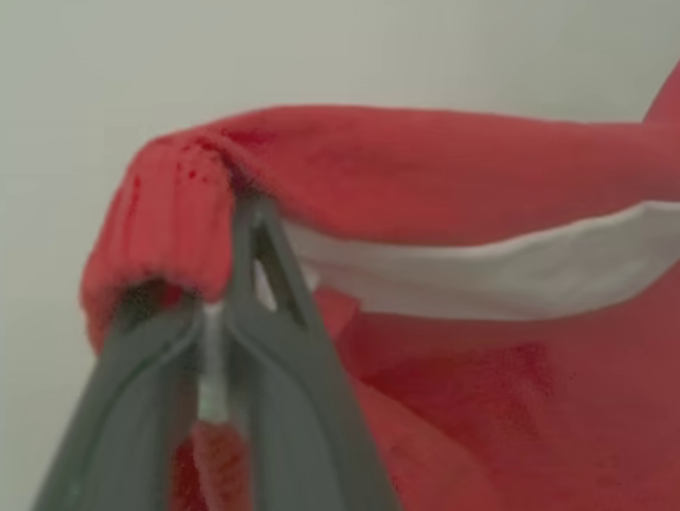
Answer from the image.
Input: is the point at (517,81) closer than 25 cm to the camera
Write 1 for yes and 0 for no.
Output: 0
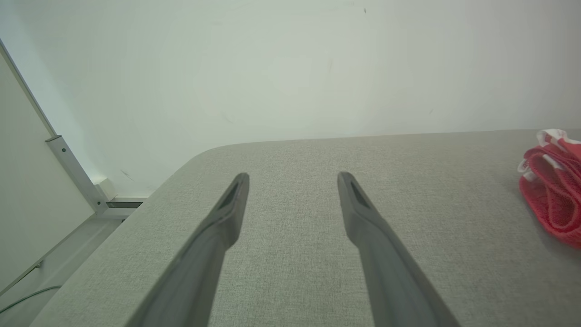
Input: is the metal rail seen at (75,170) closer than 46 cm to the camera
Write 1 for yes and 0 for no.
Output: 0
